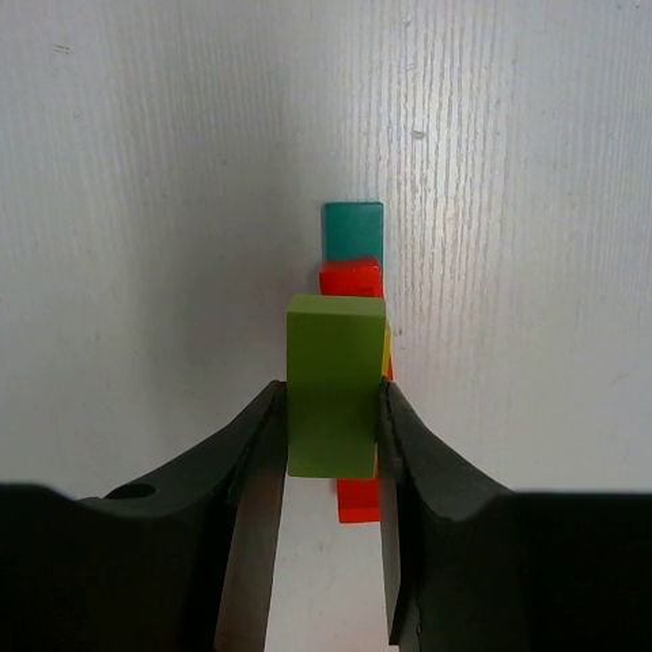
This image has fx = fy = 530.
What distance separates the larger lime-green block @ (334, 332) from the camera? 13.2 cm.
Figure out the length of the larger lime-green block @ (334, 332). 5.1 cm.
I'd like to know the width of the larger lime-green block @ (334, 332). 2.4 cm.
